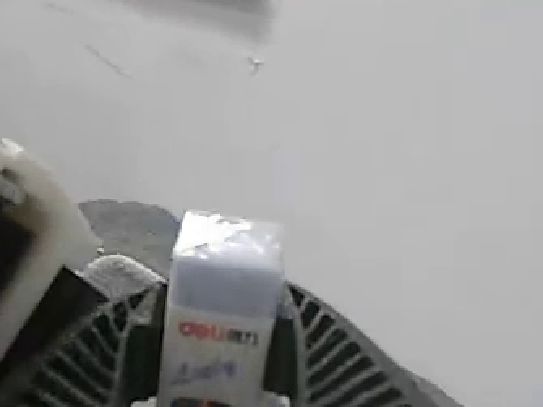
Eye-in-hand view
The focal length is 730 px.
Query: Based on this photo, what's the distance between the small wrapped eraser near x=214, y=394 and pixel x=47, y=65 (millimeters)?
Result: Roughly 949mm
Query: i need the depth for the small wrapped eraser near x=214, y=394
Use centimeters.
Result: Roughly 12.2cm
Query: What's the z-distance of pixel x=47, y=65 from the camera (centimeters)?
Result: Roughly 99.5cm
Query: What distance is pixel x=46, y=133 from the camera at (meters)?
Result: Roughly 1.001m
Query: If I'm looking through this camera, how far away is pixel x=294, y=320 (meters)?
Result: Roughly 0.114m
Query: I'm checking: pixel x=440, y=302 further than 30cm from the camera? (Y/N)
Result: Y
